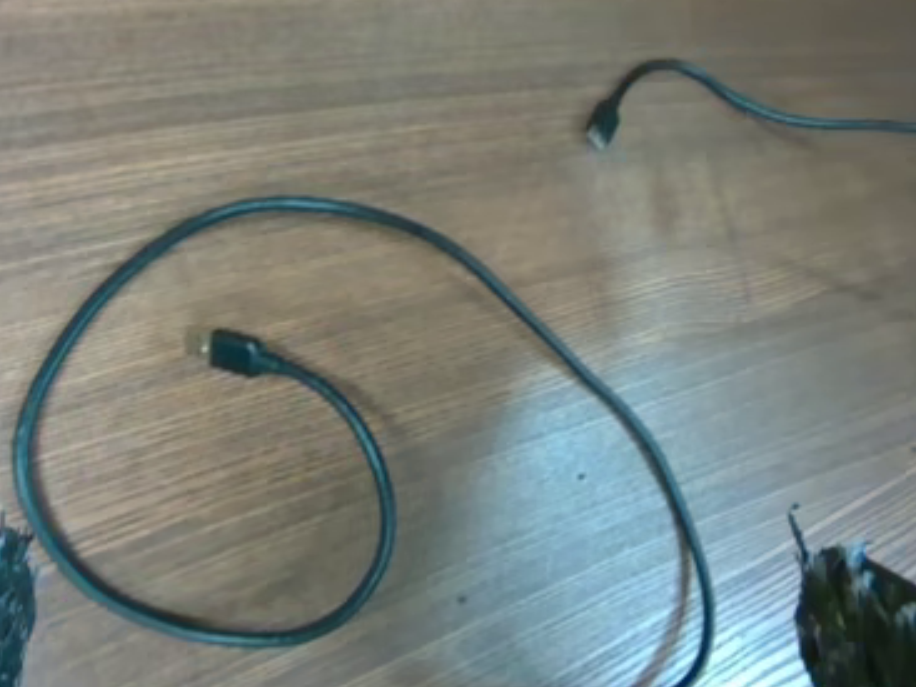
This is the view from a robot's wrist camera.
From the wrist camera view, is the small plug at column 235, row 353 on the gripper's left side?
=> Yes.
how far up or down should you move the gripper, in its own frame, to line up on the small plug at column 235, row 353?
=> Shift 8.8 cm down.
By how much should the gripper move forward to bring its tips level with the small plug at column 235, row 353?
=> 20.3 cm along the approach axis.
